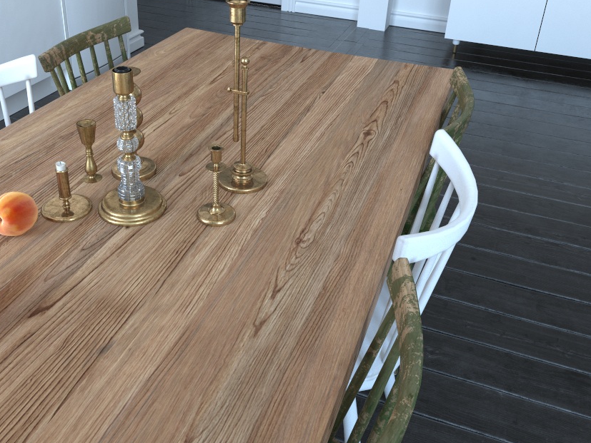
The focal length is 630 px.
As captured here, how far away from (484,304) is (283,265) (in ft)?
4.16

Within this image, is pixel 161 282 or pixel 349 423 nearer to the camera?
pixel 161 282

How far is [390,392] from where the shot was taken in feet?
3.12

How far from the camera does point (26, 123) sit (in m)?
1.58

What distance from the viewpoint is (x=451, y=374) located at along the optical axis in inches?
76.8

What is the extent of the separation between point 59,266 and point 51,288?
6cm

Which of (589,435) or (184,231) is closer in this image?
(184,231)

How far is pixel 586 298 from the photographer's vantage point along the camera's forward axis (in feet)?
7.51

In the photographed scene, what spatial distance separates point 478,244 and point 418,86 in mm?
830

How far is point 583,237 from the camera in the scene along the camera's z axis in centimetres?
260

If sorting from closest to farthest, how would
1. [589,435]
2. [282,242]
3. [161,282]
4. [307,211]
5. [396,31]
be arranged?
[161,282] → [282,242] → [307,211] → [589,435] → [396,31]

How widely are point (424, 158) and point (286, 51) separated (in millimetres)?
840

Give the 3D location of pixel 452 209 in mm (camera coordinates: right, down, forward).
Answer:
(665, -55, 2718)

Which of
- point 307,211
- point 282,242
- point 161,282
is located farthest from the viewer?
point 307,211

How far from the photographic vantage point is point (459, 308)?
2198mm

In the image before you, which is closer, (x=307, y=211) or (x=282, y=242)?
(x=282, y=242)

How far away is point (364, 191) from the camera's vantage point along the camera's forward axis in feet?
4.61

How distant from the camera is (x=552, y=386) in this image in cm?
194

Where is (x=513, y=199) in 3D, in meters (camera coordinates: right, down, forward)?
(0.96, -0.10, 2.82)

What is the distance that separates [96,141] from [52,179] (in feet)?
0.64

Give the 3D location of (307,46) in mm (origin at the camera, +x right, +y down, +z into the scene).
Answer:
(89, -1265, 4443)

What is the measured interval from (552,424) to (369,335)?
2.42ft

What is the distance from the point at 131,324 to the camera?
3.36 ft
